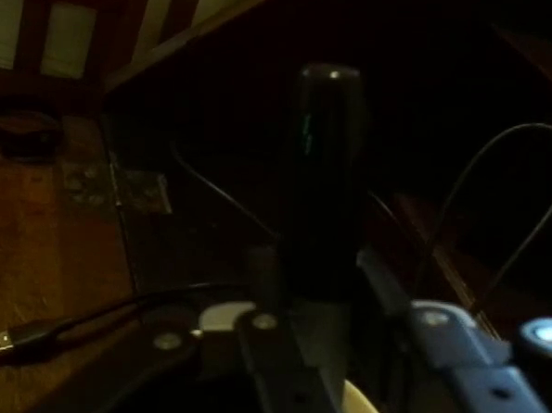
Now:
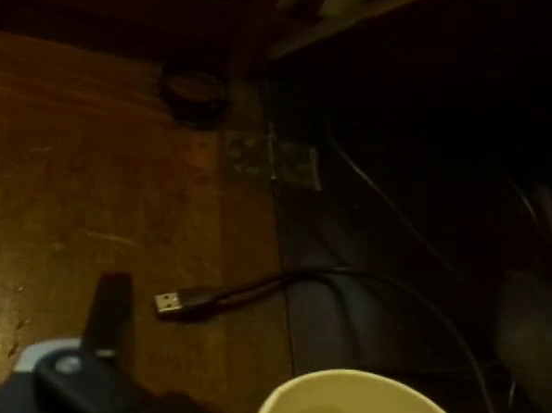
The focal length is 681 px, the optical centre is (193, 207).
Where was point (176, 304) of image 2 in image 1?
[7, 343]
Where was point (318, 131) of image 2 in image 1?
[165, 158]
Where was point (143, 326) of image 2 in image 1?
out of view
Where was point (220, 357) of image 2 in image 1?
hidden
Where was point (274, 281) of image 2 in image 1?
[125, 308]
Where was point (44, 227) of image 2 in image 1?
out of view
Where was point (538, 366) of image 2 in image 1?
on the gripper
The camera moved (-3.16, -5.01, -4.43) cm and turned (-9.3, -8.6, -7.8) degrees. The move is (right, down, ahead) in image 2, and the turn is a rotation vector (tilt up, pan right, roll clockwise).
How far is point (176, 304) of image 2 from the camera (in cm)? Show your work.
In image 1: (7, 343)
Lens distortion: small
With the camera's turn undone = (7, 343) rotated by (9.3, 8.6, 7.8) degrees = (107, 210)
Shift in y = 210 - 304 = -94 px
Pixels from centre = 210 - 207 = 3 px
Depth = (focal length × move down - pixels from centre × move ahead) / shift = (681 × (-5.01) - 3 × (-4.43)) / (-94) = (-3411.81 - (-13.29)) / (-94) = -3398.52 / (-94) = 36.2 cm
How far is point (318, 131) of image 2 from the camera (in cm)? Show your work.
In image 1: (165, 158)
Lens distortion: small
With the camera's turn undone = (165, 158) rotated by (9.3, 8.6, 7.8) degrees = (283, 48)
Shift in y = 48 - 131 = -83 px
Pixels from centre = 48 - 207 = -159 px
Depth = (focal length × move down - pixels from centre × move ahead) / shift = (681 × (-5.01) - (-159) × (-4.43)) / (-83) = (-3411.81 - 704.37) / (-83) = -4116.18 / (-83) = 49.6 cm
